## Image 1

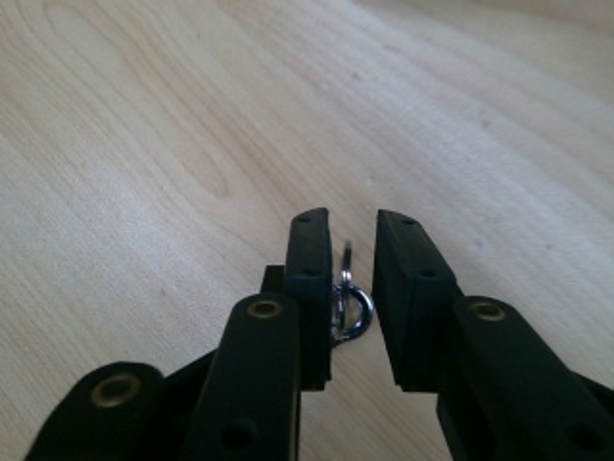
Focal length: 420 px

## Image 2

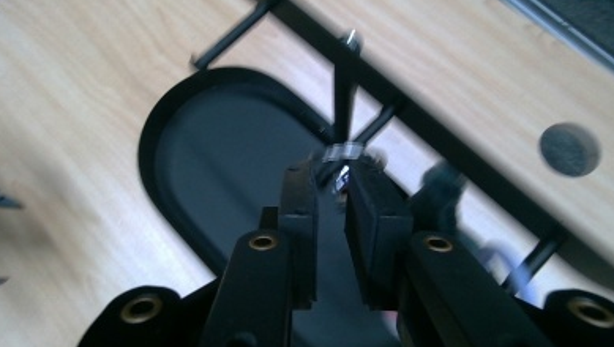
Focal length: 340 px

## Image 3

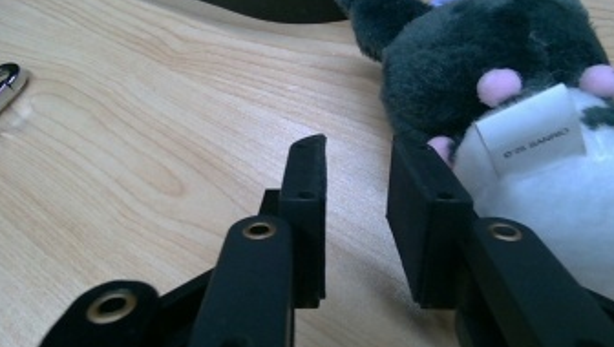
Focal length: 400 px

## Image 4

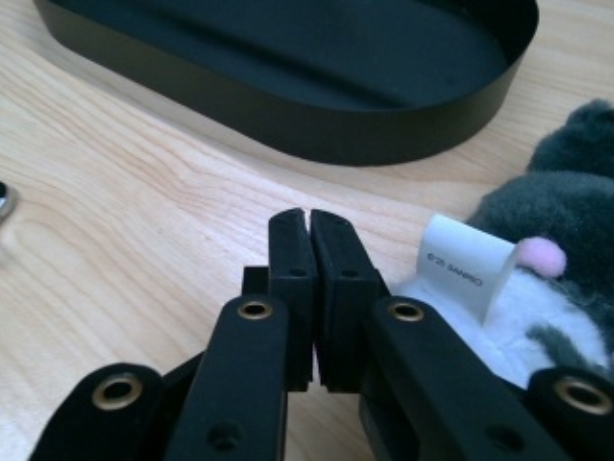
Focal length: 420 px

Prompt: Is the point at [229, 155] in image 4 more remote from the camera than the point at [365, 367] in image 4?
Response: yes

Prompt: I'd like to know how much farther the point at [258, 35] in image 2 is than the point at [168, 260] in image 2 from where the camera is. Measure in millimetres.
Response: Looks like 49 mm.

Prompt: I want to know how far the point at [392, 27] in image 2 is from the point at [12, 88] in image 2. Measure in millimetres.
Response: 397 mm or so.

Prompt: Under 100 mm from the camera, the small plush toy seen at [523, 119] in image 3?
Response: yes

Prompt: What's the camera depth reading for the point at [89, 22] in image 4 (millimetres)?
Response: Roughly 199 mm from the viewpoint.

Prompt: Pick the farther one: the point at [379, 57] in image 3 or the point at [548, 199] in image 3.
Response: The point at [379, 57] in image 3, I'd say.

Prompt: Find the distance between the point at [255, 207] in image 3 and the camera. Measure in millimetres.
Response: Its depth is about 146 mm.

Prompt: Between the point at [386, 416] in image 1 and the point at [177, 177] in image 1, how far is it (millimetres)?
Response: I get 107 mm.

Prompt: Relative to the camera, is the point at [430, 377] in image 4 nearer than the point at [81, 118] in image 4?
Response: yes

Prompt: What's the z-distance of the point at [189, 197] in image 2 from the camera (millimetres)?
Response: 310 mm from the camera.

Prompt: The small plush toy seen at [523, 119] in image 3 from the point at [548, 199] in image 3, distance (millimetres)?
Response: Roughly 19 mm.

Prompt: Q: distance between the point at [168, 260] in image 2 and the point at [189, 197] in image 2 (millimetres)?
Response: Approximately 58 mm.

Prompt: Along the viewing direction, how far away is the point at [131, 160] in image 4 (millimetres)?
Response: 182 mm.

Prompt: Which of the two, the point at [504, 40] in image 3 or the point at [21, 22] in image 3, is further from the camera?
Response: The point at [21, 22] in image 3 sits farther back.

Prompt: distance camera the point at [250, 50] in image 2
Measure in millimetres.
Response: 344 mm.

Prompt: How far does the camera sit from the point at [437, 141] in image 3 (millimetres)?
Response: Somewhere near 113 mm.

